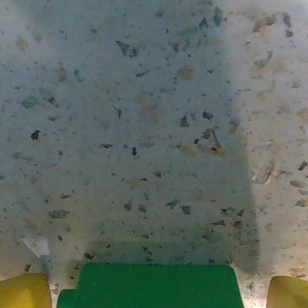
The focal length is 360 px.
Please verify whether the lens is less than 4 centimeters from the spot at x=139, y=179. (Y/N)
N
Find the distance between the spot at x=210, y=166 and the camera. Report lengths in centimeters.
7.8
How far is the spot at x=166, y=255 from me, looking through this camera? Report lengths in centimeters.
8.9
